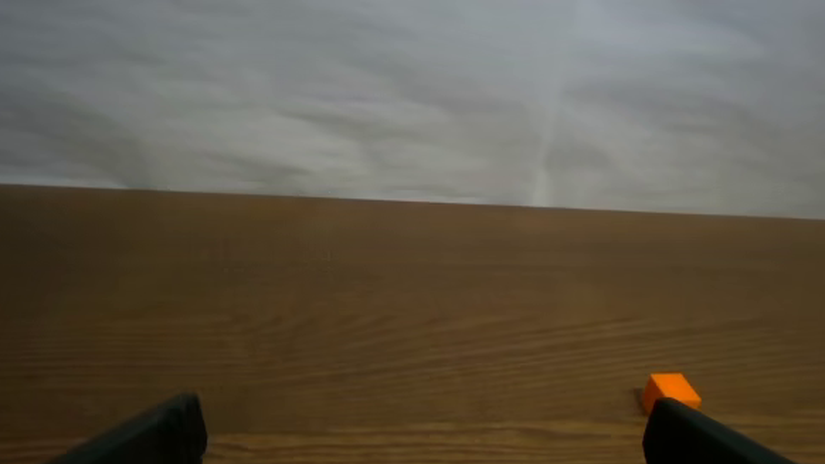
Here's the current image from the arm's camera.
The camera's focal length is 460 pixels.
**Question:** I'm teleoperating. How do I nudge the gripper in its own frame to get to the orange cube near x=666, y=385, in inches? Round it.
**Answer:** right 7, down 6, forward 8

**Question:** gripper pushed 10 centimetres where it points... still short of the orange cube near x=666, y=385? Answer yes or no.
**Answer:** Yes

